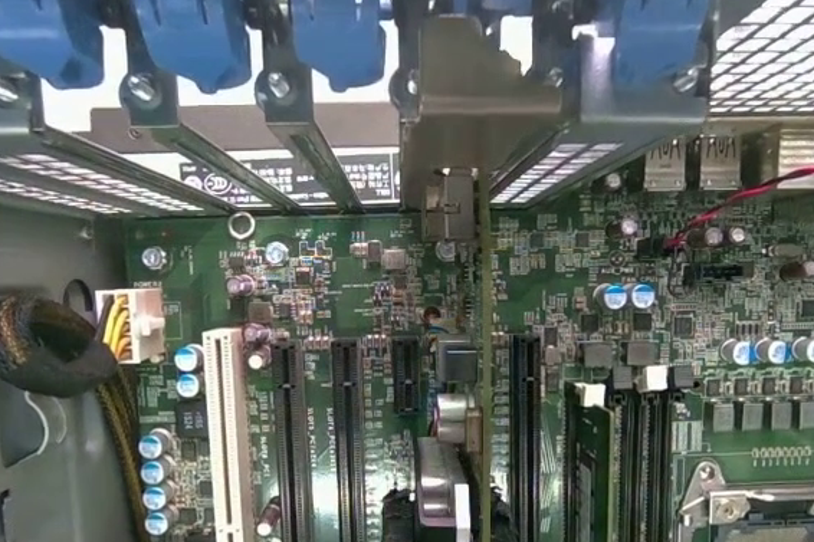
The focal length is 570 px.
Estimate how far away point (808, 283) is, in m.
0.198
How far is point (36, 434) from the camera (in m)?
0.155
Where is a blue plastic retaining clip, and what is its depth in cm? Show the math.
Pixel: (340, 33)
Edges: (294, 40), (384, 40)
Apparent size = 384 - 294 = 90 px
Physical size: about 1.2 cm
Depth = focal length * physical size / apparent size = 570 * 1.2 / 90 = 7.6 cm
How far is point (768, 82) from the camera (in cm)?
13.1
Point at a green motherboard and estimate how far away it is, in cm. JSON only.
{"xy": [315, 276], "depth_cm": 19.5}
